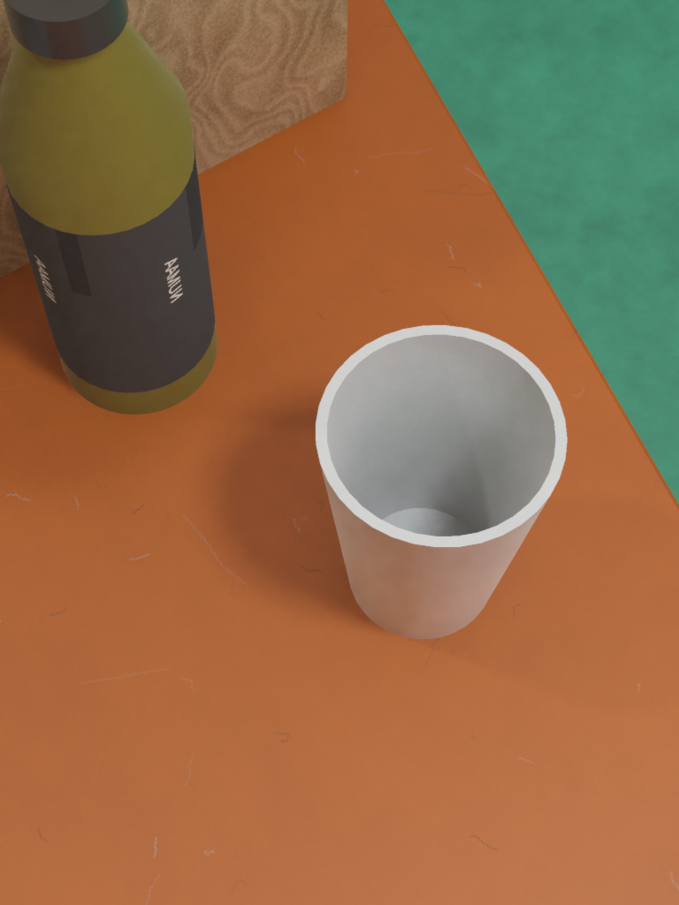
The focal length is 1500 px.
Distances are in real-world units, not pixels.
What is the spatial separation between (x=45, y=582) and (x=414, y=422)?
13.0 centimetres

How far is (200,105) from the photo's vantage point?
52.0cm

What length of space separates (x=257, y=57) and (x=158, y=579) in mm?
184

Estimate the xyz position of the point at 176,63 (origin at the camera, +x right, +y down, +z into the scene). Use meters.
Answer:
(-0.054, -0.129, 0.495)

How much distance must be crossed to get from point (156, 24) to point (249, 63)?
51mm

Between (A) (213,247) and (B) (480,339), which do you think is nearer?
(B) (480,339)

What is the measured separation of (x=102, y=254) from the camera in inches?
16.58

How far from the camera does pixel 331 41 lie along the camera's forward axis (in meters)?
0.536

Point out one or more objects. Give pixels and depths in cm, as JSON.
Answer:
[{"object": "bottle", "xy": [108, 202], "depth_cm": 40.1}]

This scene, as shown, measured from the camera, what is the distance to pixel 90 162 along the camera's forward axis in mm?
391

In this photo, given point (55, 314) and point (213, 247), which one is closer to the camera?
point (55, 314)

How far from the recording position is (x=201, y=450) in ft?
1.637

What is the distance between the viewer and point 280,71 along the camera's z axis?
1.745 feet

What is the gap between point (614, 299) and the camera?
1.539 metres

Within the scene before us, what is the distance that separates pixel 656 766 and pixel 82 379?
22.0 centimetres

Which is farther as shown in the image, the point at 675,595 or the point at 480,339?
the point at 675,595

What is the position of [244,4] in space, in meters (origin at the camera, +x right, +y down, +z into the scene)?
(-0.031, -0.147, 0.493)

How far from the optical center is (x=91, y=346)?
468 mm
